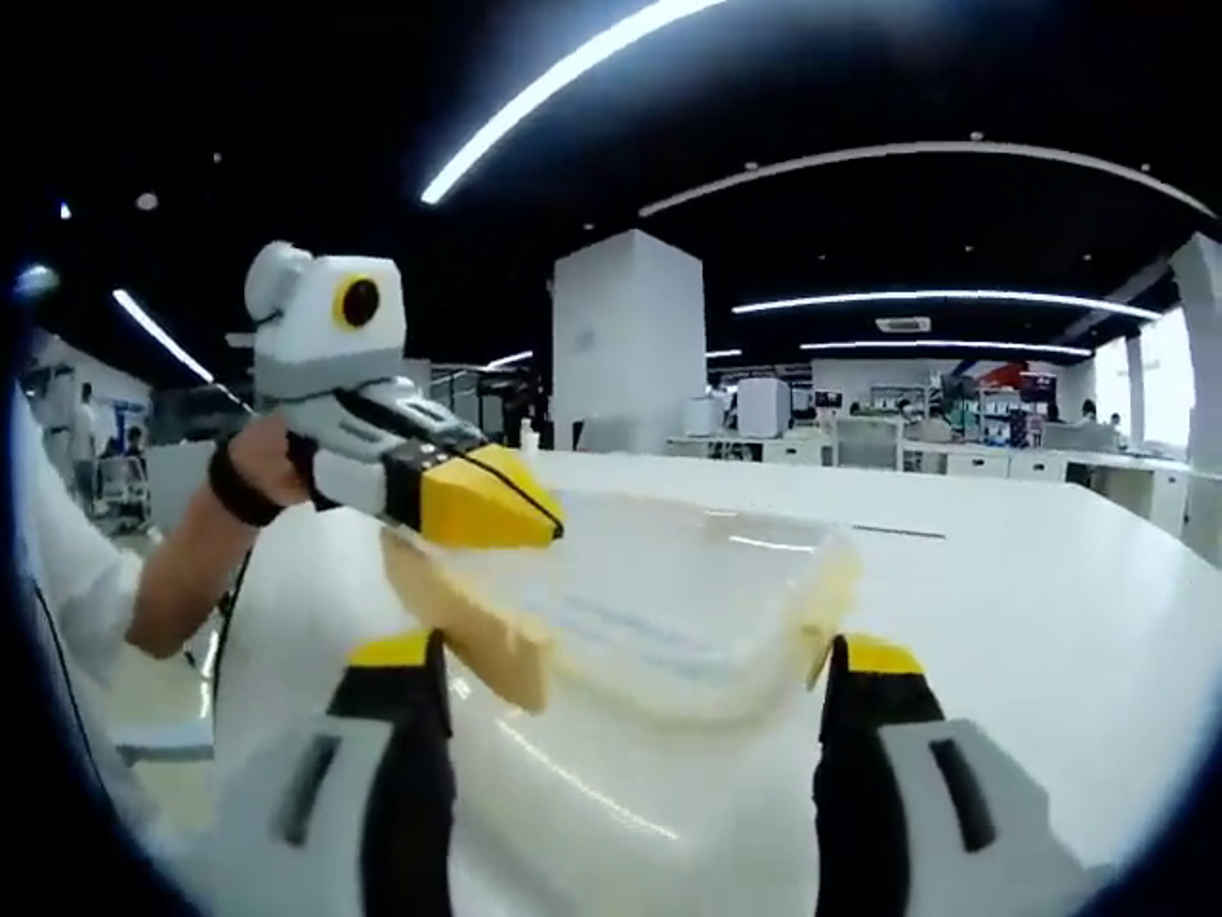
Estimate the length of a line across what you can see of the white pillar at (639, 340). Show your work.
Actual span: about 140.6 cm
Edge pixels: (553, 342), (706, 340)
Span in pixels = sqrt((706 - 553)^2 + (342 - 340)^2) = 153 px
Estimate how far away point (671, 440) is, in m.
3.05
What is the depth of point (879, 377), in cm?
508.5
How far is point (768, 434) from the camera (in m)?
2.55
